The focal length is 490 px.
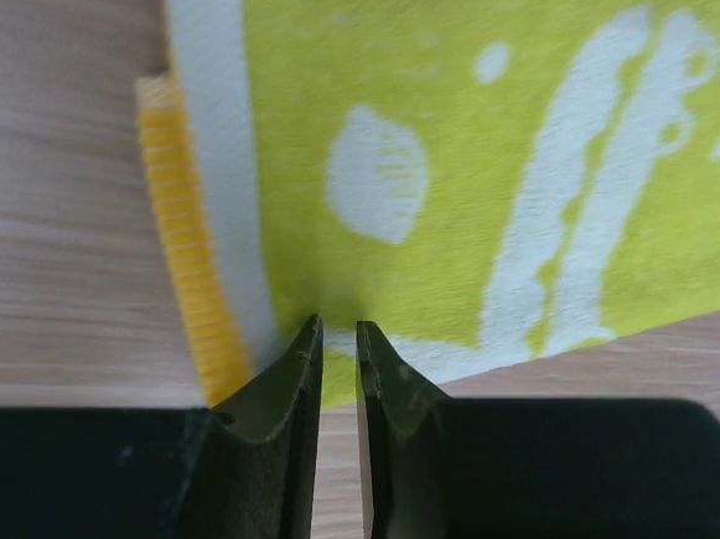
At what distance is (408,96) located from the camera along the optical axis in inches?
5.03

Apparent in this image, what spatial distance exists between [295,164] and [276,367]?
54 millimetres

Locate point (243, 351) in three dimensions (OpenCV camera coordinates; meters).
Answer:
(-0.035, 0.025, 0.146)

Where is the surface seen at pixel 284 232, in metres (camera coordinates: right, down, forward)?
(-0.021, -0.010, 0.135)

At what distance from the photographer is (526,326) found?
0.588 ft

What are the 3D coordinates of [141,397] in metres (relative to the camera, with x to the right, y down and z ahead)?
(-0.066, 0.039, 0.146)

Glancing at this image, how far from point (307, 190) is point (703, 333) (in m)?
0.20

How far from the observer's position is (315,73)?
118 millimetres

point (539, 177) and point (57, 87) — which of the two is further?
point (539, 177)

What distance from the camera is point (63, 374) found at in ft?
0.44

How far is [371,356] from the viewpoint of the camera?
0.11 metres

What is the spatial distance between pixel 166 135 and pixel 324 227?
0.154ft

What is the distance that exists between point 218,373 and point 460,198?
0.09m

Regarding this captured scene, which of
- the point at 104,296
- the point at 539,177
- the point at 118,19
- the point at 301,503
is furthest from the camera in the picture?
the point at 539,177

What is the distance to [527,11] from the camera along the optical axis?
4.99 inches

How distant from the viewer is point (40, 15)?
0.10 meters

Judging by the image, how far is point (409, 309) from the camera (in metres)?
0.16

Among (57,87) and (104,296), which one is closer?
(57,87)

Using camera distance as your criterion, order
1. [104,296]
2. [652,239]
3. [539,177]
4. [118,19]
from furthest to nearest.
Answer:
[652,239] → [539,177] → [104,296] → [118,19]

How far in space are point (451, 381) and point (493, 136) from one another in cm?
9.0

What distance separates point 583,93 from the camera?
0.14m

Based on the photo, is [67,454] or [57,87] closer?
[67,454]

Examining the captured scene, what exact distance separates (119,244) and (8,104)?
3.8 cm
